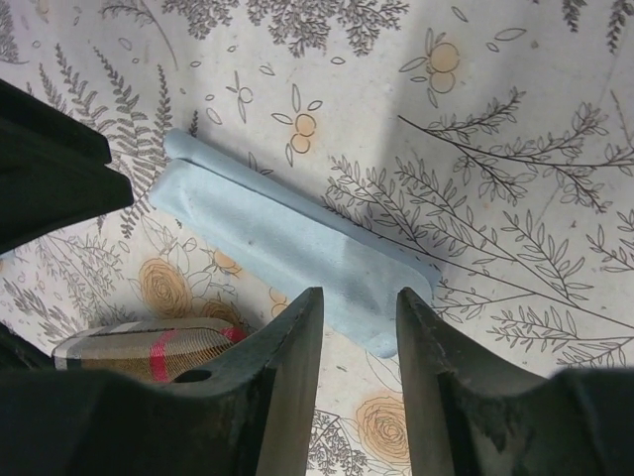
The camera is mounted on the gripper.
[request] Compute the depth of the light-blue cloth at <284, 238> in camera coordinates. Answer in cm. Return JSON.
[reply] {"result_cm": 18.5}
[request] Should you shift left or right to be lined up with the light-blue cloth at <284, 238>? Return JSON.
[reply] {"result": "left"}
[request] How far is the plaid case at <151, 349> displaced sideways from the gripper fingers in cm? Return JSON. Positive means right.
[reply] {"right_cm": -10.1}
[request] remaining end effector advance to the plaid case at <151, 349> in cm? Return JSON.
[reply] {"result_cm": 1.1}
